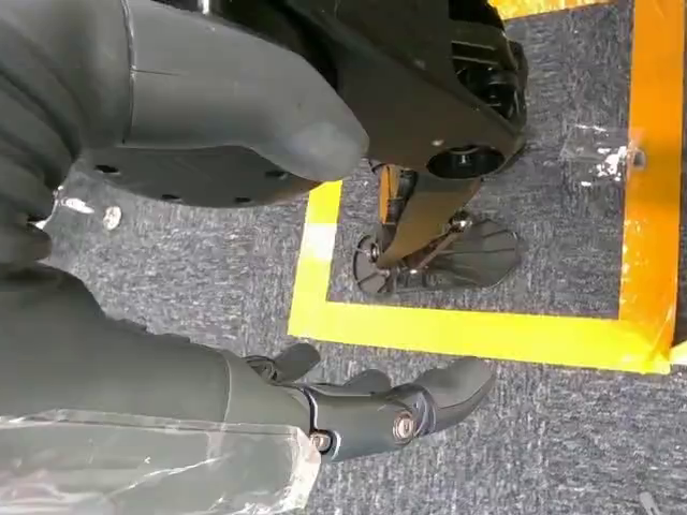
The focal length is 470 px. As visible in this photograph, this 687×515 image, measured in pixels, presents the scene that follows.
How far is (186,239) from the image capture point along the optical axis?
87.2cm

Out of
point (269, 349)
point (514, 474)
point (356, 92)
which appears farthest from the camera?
point (269, 349)

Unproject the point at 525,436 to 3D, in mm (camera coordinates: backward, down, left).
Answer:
(-549, 217, -221)

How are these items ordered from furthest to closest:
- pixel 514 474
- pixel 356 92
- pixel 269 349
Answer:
pixel 269 349
pixel 514 474
pixel 356 92

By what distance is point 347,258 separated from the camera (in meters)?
0.72

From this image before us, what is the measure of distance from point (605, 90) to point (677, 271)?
259 mm

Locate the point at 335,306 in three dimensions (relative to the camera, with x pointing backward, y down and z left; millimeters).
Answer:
(-707, 74, 11)

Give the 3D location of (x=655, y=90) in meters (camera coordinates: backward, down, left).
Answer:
(-0.575, -0.217, -0.404)

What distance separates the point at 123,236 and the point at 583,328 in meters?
0.83

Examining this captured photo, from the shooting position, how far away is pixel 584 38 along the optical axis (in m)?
0.63

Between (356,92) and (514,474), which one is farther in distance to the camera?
(514,474)

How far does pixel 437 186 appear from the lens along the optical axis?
1.097 ft

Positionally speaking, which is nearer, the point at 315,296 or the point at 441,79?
the point at 441,79

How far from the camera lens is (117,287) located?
2.992ft

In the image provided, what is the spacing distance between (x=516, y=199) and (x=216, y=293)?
1.689 feet

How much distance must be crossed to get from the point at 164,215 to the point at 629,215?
2.561 feet

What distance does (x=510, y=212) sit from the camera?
62.0cm

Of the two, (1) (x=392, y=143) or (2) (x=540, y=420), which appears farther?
(2) (x=540, y=420)

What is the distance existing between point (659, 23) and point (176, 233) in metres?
0.83

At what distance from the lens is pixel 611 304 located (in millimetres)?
542

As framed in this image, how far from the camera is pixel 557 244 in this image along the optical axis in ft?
1.92

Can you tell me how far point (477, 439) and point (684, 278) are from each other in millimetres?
312

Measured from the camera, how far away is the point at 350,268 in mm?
712
